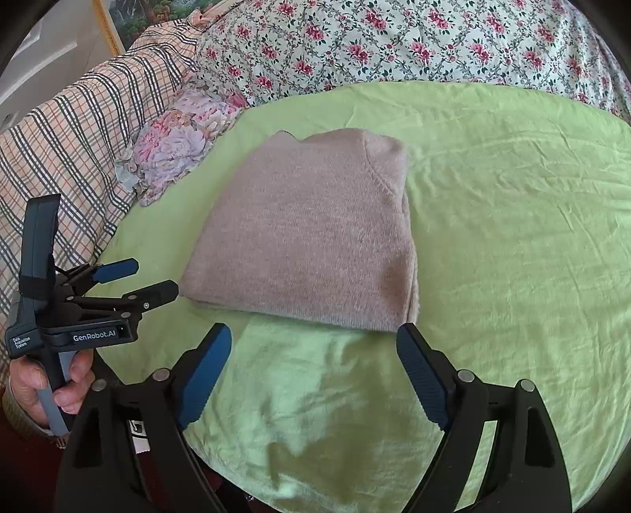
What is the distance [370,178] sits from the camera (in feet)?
0.78

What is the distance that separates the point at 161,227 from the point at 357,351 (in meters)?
0.43

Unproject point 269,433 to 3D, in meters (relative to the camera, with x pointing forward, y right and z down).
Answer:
(0.154, -0.034, 0.129)

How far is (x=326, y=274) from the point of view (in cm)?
19.4

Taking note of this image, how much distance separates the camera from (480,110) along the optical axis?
30.5 cm

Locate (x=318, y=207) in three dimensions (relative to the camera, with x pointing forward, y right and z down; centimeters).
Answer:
(22.7, 0.4, -5.4)

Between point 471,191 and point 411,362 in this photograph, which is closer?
point 411,362

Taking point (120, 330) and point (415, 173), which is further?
point (415, 173)

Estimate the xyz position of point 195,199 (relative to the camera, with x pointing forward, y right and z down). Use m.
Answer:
(0.445, -0.242, -0.133)

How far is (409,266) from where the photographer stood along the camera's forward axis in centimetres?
17.7

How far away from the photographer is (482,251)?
17.8cm

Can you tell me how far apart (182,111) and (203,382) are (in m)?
0.77

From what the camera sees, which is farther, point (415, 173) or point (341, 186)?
point (415, 173)

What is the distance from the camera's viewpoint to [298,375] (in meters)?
0.18

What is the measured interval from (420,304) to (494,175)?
0.696 feet

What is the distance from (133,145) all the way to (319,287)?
2.373 ft

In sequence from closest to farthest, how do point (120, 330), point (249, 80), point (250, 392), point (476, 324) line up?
point (120, 330)
point (476, 324)
point (250, 392)
point (249, 80)

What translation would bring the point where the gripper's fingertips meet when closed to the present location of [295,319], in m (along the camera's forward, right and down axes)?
(0.077, -0.017, 0.009)

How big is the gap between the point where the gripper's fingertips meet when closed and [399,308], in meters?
0.07

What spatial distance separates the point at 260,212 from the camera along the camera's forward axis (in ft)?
0.80

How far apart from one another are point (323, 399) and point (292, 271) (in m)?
0.10

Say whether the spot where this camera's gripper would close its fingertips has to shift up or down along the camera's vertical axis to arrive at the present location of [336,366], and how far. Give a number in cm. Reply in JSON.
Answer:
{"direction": "down", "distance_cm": 4.1}

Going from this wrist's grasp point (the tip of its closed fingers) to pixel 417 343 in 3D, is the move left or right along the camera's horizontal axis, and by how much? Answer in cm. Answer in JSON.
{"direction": "right", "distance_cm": 4.2}

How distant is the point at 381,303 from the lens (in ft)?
0.55

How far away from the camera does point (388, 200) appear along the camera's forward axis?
0.21 metres

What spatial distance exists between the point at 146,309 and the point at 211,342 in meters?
0.06

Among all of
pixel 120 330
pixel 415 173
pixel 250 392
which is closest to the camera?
pixel 120 330
